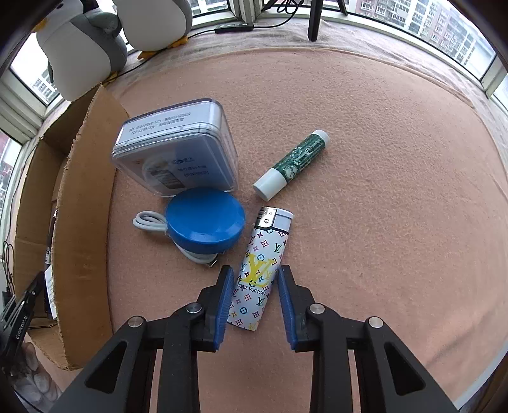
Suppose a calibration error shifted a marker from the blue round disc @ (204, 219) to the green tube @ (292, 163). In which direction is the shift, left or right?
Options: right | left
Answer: right
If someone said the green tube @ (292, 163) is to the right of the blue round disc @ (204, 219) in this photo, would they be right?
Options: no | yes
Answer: yes
